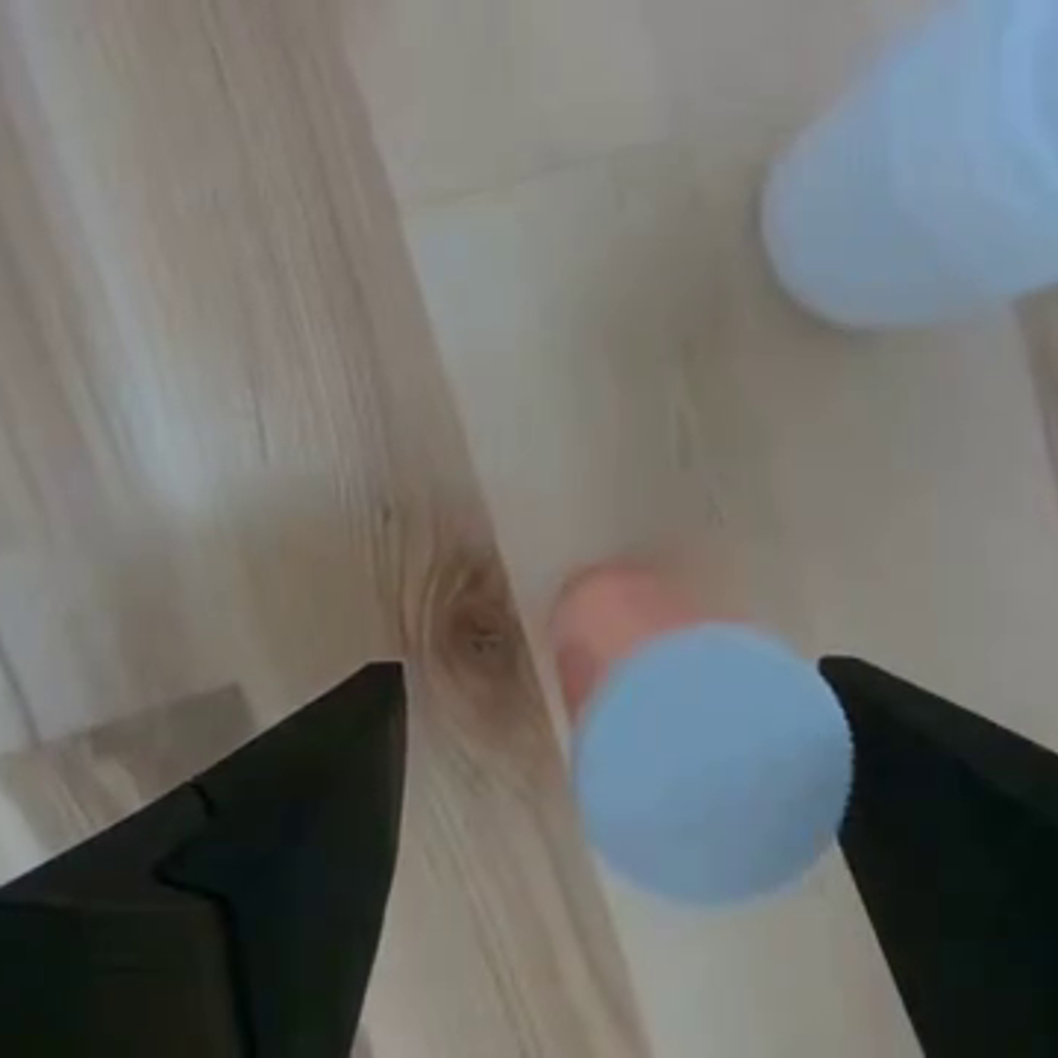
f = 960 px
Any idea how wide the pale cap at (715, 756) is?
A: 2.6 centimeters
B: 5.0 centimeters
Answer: A
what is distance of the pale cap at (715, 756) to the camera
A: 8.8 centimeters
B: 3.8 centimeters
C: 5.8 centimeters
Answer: A
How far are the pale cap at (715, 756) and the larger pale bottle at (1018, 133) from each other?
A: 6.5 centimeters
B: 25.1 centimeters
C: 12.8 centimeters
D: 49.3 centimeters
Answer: A
